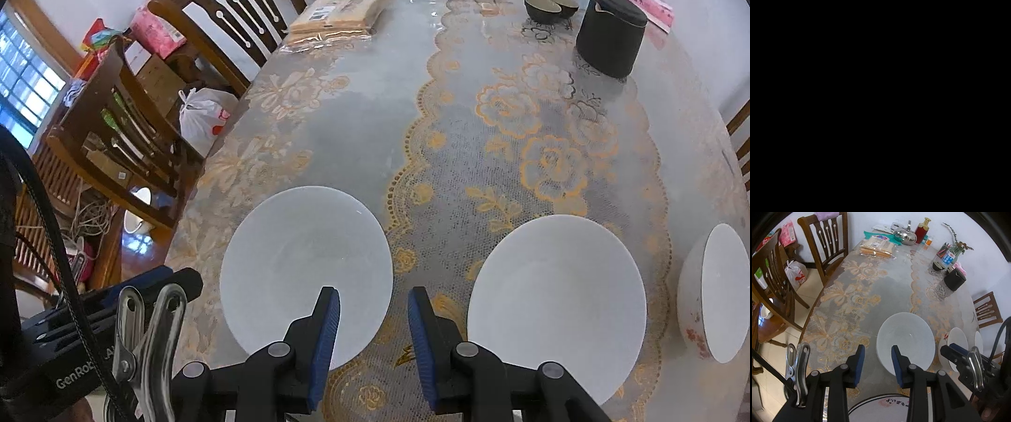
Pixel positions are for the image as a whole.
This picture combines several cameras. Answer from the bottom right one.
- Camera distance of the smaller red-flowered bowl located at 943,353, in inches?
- 5.0 inches
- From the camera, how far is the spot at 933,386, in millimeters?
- 62 millimeters
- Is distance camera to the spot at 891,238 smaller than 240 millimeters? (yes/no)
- no
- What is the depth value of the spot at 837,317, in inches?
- 8.7 inches
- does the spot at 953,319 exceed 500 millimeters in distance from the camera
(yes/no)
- no
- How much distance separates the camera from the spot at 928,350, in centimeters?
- 18.1 centimeters
